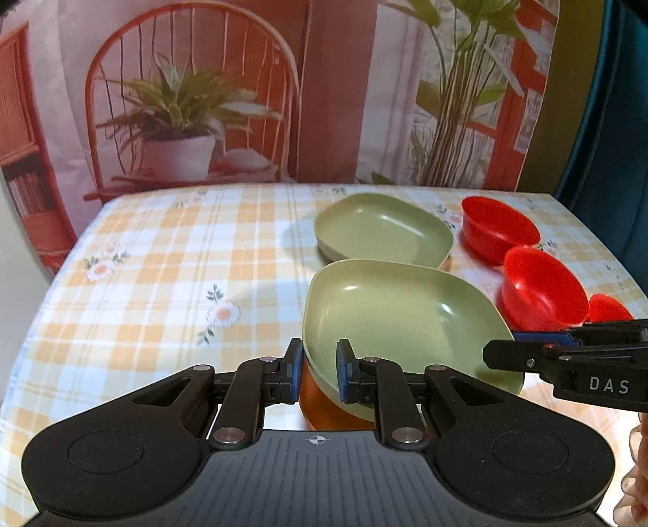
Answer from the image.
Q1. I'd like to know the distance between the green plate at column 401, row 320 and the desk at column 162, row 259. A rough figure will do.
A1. roughly 10 inches

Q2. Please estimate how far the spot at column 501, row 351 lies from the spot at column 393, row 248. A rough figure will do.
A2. roughly 7 inches

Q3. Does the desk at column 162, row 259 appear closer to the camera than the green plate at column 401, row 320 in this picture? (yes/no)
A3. no

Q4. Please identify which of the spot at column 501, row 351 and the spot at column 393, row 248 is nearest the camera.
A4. the spot at column 501, row 351

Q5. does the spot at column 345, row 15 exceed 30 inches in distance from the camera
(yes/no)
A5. no

